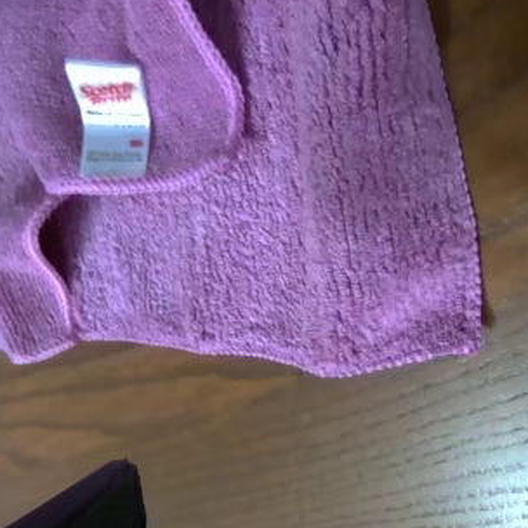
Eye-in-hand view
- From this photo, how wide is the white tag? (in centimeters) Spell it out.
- two centimetres
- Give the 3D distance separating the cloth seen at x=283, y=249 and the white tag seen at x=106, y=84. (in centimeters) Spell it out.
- seven centimetres
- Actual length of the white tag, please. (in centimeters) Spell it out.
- three centimetres
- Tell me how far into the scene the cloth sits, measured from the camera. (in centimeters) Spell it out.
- seventeen centimetres
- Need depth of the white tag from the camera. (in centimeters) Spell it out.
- sixteen centimetres
